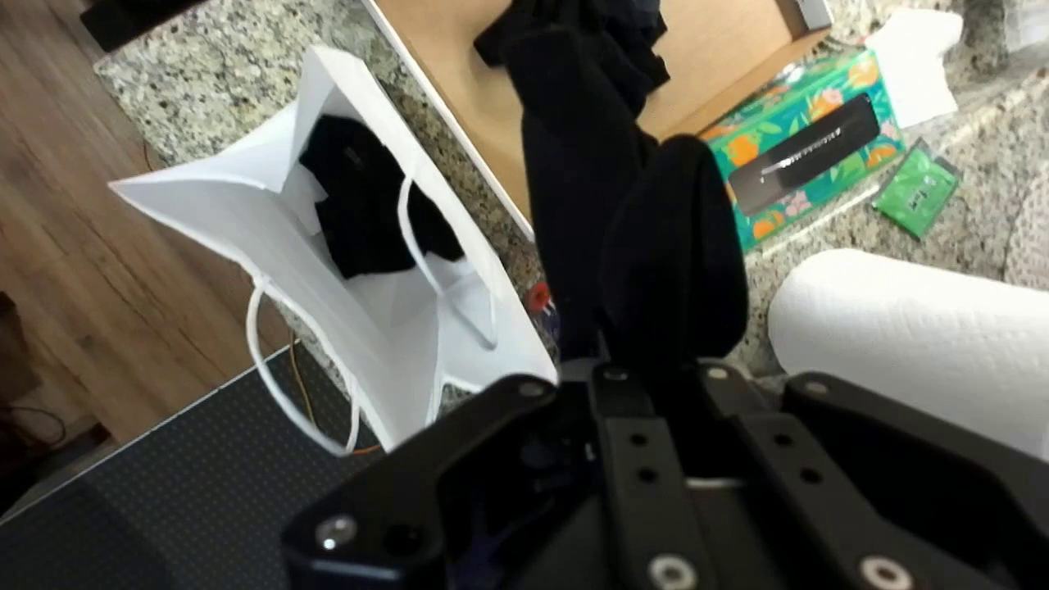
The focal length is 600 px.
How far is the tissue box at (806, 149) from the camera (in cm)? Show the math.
True size ≈ 13.2 cm
Edge pixels: (770, 89), (835, 195)
Apparent size = √((835 − 770)² + (195 − 89)²) = 124 px
Depth = focal length × true size ÷ apparent size = 600 × 13.2 ÷ 124 = 63.9 cm
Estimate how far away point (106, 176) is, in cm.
132.4
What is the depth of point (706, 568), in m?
0.071
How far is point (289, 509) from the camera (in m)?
1.588
